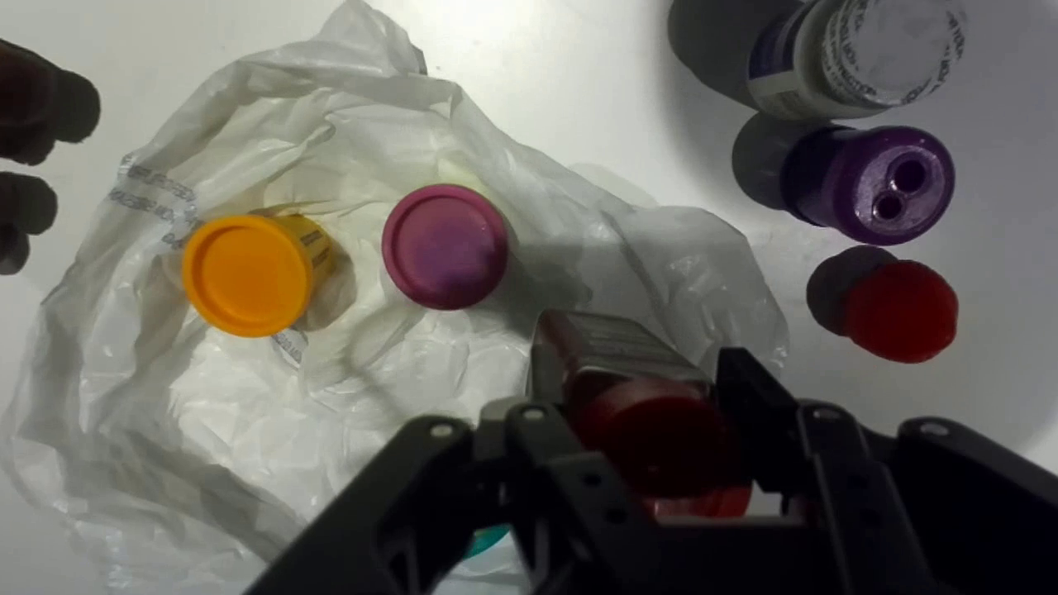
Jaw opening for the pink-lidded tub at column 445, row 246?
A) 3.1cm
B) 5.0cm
B
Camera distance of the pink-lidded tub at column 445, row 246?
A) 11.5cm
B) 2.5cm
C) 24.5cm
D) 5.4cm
C
